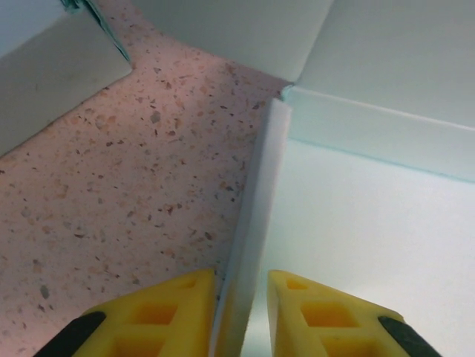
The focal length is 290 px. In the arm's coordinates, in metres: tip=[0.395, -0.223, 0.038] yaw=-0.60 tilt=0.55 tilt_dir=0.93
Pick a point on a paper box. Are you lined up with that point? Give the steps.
Paper box: pixel (358, 201)
Going straight down, the gripper lands at: (241, 284)
Offset right in the picture ≈ 0.048 m
Offset up in the picture ≈ 0.027 m
Picture right, in the arm's axes = (cos(yaw), sin(yaw)) = (cos(-0.60), sin(-0.60)) = (0.825, -0.565)
Picture up, in the arm's axes = (-sin(yaw), cos(yaw)) = (0.565, 0.825)
Move = offset right × picture right + offset up × picture up = 0.048 × (0.825, -0.565) + 0.027 × (0.565, 0.825) = (0.055, -0.005) m
Goal = tip + move = (0.395, -0.223) + (0.055, -0.005) = (0.450, -0.228) m
Length of the move = √(0.055² + (-0.005)²) = 0.055 m
Lined up (within 0.02 m)? 0.055 ≥ 0.02, so no
